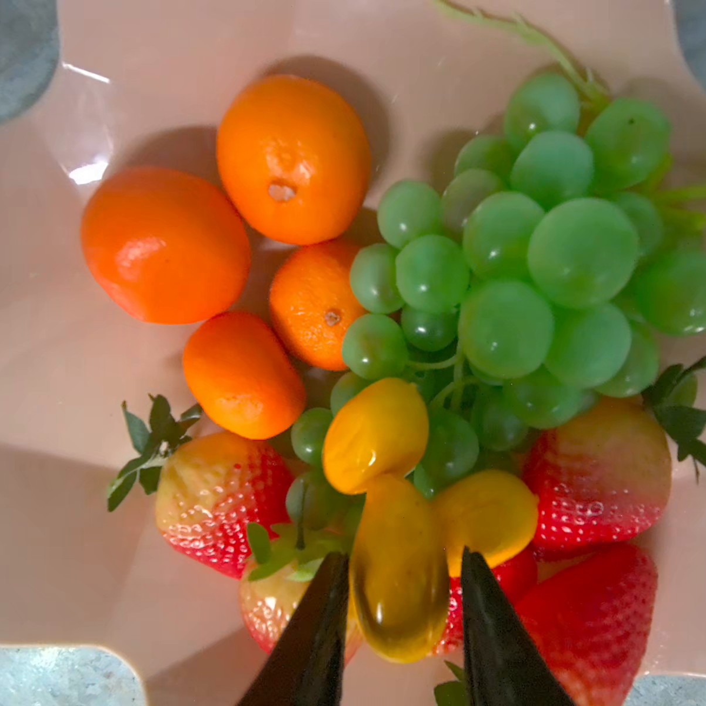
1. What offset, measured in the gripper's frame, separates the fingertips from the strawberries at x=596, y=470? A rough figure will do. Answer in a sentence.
I'd say 5 cm to the right, 1 cm up and 2 cm forward.
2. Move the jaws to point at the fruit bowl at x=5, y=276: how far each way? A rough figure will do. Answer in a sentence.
It needs 11 cm to the left and 5 cm up.
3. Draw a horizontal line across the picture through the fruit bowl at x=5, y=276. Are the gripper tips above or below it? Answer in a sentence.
In the picture, the gripper tips are below the fruit bowl at x=5, y=276.
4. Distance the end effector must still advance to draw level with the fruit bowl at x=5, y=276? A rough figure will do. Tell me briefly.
5 cm more.
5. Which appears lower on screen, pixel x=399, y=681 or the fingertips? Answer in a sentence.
Pixel x=399, y=681 is lower in the photo.
